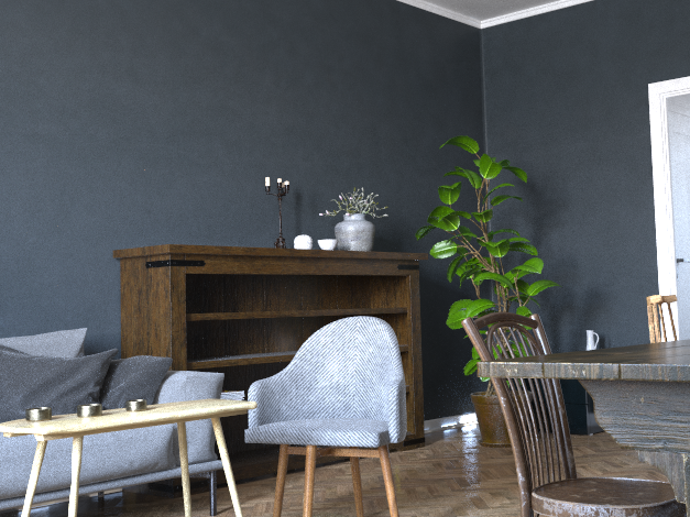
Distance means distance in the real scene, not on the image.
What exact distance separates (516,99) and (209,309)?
307cm

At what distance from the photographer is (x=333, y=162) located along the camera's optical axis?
20.0 feet

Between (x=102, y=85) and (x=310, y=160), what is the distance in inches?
57.1

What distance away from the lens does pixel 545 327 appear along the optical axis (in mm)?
6914

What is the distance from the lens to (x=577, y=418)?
6.13 metres

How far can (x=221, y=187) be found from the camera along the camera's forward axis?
17.8 ft

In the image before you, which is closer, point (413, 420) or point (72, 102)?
point (72, 102)

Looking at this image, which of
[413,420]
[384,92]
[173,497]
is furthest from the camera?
[384,92]

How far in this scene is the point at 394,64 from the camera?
21.6ft

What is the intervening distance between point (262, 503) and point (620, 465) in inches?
72.8

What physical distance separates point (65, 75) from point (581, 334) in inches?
151

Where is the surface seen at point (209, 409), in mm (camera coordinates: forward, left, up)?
(3094, 420, -471)

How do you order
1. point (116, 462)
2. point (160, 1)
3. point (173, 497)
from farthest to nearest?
point (160, 1), point (173, 497), point (116, 462)

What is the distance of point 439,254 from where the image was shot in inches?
244

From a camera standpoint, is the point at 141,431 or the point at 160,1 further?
the point at 160,1

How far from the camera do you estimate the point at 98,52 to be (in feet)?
16.1

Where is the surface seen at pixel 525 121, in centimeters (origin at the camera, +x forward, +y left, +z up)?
(706, -132, 100)

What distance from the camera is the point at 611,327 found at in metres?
6.55

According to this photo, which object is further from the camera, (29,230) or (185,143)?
(185,143)

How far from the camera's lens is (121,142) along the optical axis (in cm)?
498

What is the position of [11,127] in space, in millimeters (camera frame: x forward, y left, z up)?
(4563, 1521, 604)

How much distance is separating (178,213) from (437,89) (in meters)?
2.48

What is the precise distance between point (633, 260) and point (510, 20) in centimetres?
205
